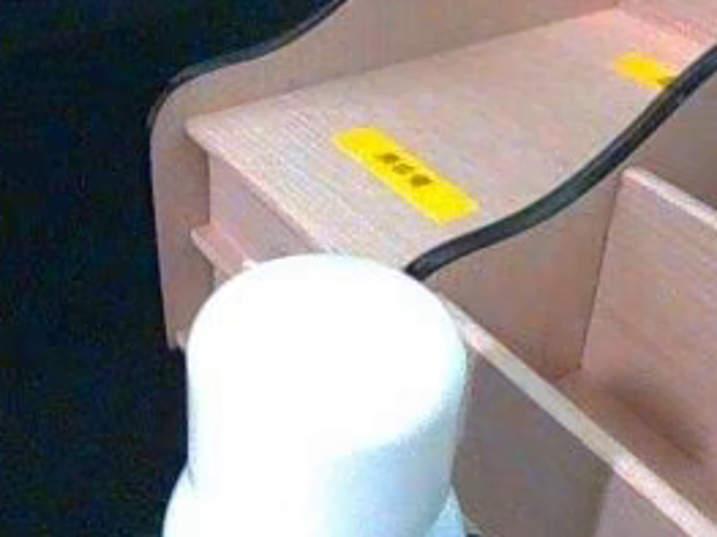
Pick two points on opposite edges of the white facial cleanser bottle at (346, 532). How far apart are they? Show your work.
True span: about 3.8 cm
Opposite edges: (164, 532), (462, 532)
Span in pixels = 462 - 164 = 298 px
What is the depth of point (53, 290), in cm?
38.5
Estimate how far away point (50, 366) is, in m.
0.352
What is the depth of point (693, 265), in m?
0.234
